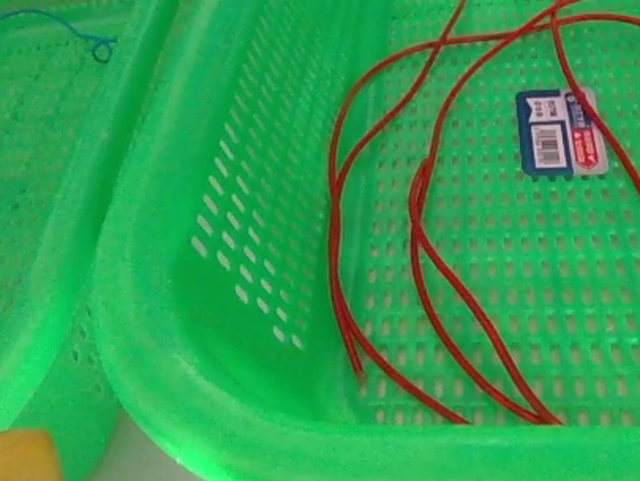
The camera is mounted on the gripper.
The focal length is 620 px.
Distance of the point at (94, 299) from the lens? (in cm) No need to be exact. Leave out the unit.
14

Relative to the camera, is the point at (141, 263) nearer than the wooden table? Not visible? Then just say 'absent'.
absent

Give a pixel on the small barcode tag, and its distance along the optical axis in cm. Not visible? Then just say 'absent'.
(561, 133), 27 centimeters

